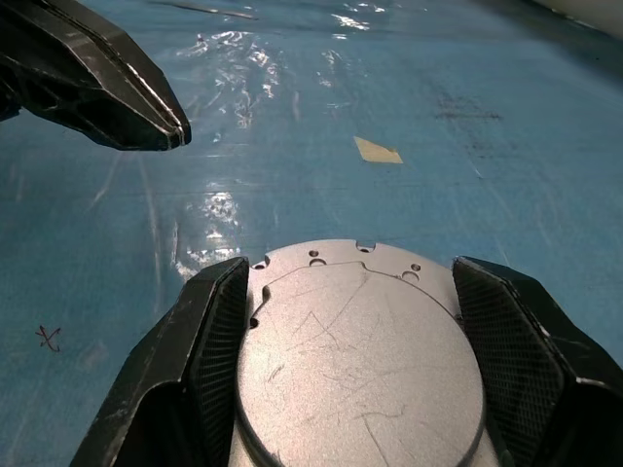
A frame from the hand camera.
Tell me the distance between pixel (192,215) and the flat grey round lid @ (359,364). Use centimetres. About 12.4 centimetres
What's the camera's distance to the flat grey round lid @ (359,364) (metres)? About 0.084 metres
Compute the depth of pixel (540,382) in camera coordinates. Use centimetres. About 6.5 centimetres
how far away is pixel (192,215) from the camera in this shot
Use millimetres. About 182 millimetres
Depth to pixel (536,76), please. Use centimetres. About 36.4 centimetres
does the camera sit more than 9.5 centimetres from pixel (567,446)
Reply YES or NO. NO
